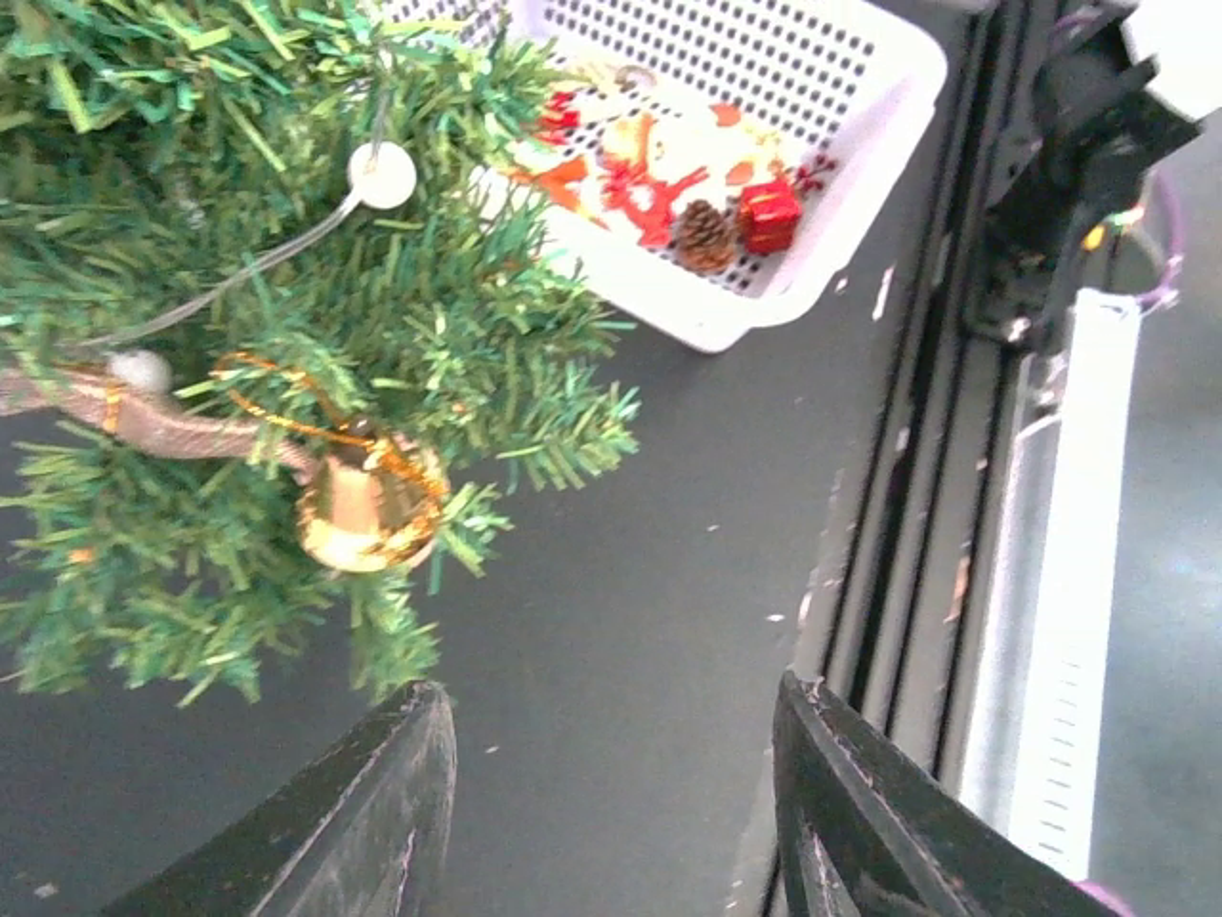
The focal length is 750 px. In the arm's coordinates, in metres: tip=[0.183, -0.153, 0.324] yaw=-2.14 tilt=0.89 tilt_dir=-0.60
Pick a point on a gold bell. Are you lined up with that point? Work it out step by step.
Gold bell: at (371, 505)
Where the gripper would land, going straight down: (594, 795)
Error right in the picture ≈ -0.056 m
Error up in the picture ≈ 0.057 m
Picture right, in the arm's axes = (cos(yaw), sin(yaw)) = (cos(-2.14), sin(-2.14)) = (-0.539, -0.842)
Picture up, in the arm's axes = (-sin(yaw), cos(yaw)) = (0.842, -0.539)
Move = error right × picture right + error up × picture up = -0.056 × (-0.539, -0.842) + 0.057 × (0.842, -0.539) = (0.078, 0.016) m
Target = tip + move = (0.183, -0.153) + (0.078, 0.016) = (0.261, -0.137) m
Length of the move = √(0.078² + 0.016²) = 0.080 m
Lined up (within 0.02 m)? 0.080 ≥ 0.02, so no
